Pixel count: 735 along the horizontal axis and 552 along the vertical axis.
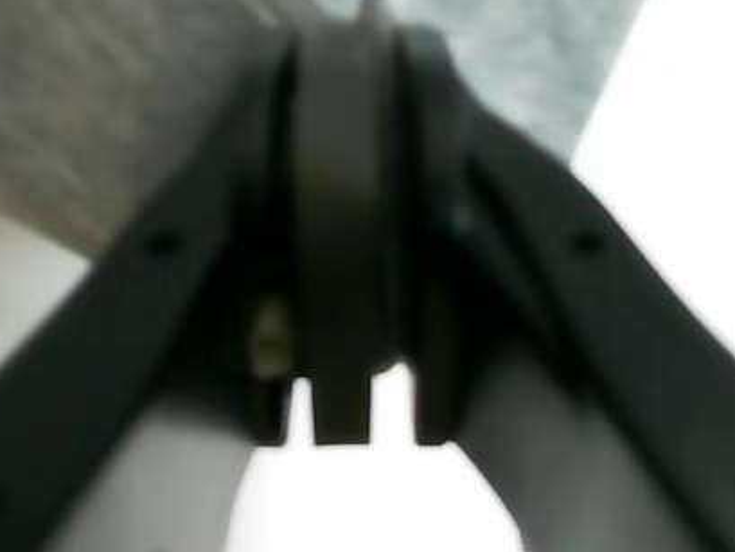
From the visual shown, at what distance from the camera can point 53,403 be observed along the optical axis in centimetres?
6.7

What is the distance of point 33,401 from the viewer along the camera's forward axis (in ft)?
0.220

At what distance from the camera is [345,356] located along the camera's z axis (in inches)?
3.76

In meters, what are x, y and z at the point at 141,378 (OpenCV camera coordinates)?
(-0.015, 0.007, 0.069)

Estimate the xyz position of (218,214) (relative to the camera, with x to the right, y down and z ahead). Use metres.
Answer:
(-0.013, -0.006, 0.086)

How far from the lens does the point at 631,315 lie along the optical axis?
0.245 feet

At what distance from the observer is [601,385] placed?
2.70 inches

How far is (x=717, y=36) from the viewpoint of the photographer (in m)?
0.153

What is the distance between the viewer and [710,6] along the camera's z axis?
150 mm

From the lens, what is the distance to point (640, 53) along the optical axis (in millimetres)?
150

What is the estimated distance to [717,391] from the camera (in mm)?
67
